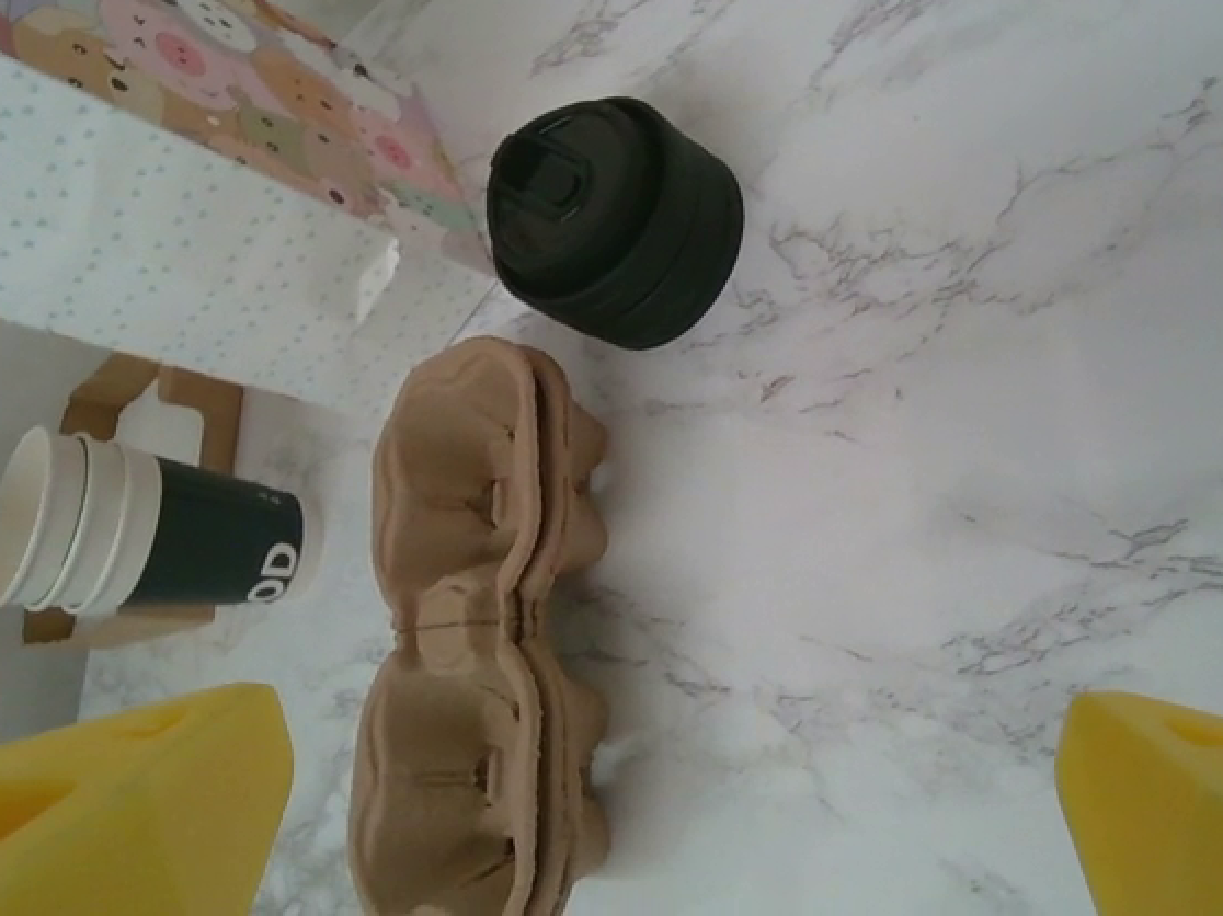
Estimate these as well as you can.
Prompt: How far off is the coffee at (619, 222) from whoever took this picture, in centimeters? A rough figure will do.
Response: 31 cm.

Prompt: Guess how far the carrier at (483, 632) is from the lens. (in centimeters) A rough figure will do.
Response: 30 cm.

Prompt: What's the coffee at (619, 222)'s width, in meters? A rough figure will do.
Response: 0.10 m.

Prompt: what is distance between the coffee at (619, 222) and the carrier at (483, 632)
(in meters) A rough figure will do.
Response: 0.15 m.

